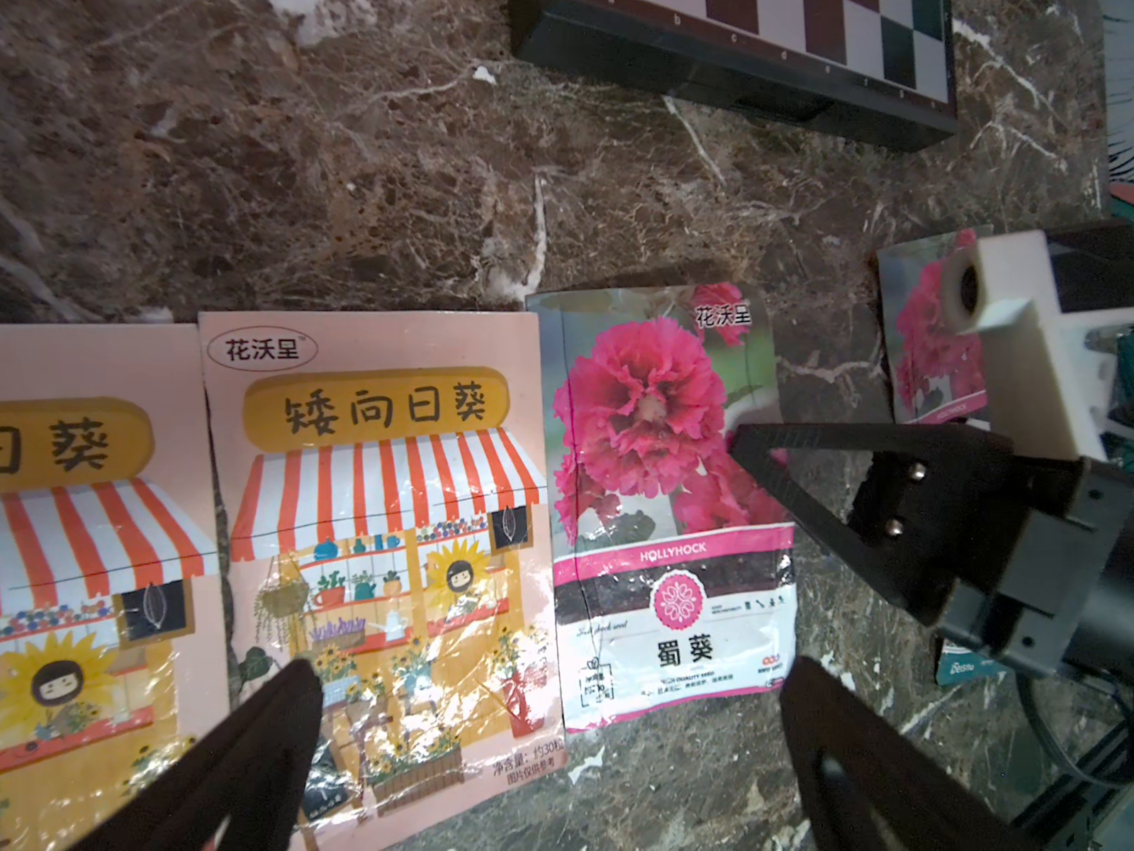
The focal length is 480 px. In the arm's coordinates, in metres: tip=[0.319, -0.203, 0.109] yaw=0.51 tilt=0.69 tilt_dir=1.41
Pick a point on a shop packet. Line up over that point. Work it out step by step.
Shop packet: pixel (388, 552)
Spot straight below the gripper: (436, 573)
Offset right in the image ≈ -0.017 m
Offset up in the image ≈ 0.008 m
Image right, in the arm's axes = (cos(yaw), sin(yaw)) = (cos(0.51), sin(0.51)) = (0.873, 0.488)
Image up, in the arm's axes = (-sin(yaw), cos(yaw)) = (-0.488, 0.873)
Move = offset right * image right + offset up * image up = -0.017 * (0.873, 0.488) + 0.008 * (-0.488, 0.873) = (-0.019, -0.001) m
New position = tip + move = (0.319, -0.203) + (-0.019, -0.001) = (0.300, -0.204) m
Length of the move = sqrt((-0.019)^2 + (-0.001)^2) = 0.019 m
Lined up already (within 0.02 m)? 0.019 < 0.02, so yes
